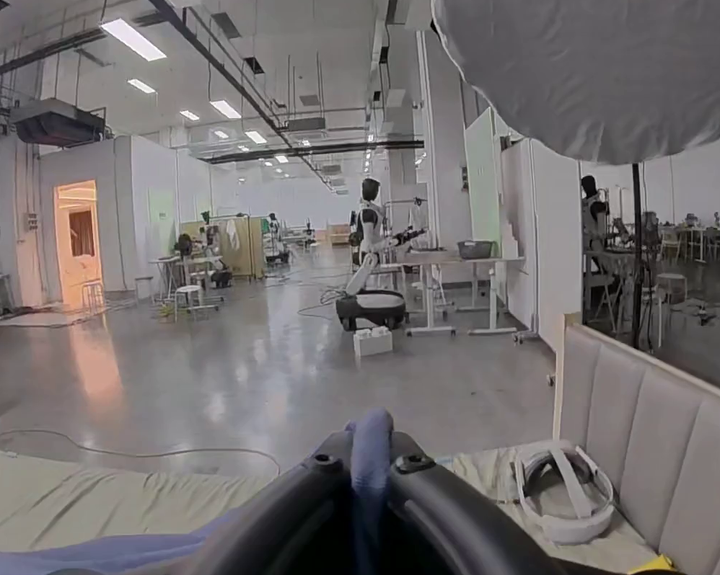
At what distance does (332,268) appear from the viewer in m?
6.98

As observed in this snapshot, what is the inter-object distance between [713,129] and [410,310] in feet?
13.41

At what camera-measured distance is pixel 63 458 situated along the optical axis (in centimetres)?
181.6

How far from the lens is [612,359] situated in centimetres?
76.9

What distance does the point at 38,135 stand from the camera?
5.29 m

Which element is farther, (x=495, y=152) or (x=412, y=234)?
(x=412, y=234)

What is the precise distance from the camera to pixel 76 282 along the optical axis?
6.48 m

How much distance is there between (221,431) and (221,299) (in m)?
4.25

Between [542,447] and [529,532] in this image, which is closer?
[529,532]

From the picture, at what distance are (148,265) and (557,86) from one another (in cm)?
729.2

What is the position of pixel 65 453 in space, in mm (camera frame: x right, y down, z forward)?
(-1708, 982, 1872)

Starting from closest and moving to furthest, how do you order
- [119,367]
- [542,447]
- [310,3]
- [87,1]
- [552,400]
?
[542,447], [552,400], [119,367], [87,1], [310,3]

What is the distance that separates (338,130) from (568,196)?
227.49 inches

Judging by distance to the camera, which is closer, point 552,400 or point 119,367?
point 552,400

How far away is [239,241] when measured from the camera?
279.74 inches

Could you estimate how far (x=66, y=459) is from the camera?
1.82 meters

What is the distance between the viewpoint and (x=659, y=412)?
1.968 feet

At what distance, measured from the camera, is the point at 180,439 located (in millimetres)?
2176

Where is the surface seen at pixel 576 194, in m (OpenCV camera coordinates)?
(1.371, -0.576, 2.322)

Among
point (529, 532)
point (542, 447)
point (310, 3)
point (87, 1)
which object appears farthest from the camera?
point (310, 3)

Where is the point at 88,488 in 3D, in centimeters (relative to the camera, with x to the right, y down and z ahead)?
(-75.1, 56.6, 89.4)

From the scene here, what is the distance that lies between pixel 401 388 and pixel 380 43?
231.51 inches

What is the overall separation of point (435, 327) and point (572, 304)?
168.3 centimetres
